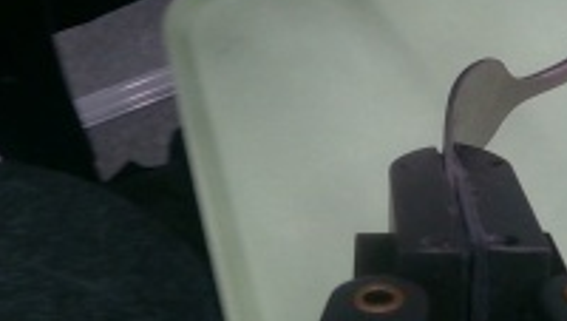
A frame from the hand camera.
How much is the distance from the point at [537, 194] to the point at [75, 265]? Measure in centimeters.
18.8 cm.

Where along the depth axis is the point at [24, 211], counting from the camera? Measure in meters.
0.306 m.

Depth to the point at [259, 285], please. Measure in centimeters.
23.3 cm.

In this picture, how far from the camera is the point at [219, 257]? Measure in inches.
9.3 in.

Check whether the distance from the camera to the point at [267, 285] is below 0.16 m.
No.

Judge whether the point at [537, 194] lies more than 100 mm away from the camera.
Yes.

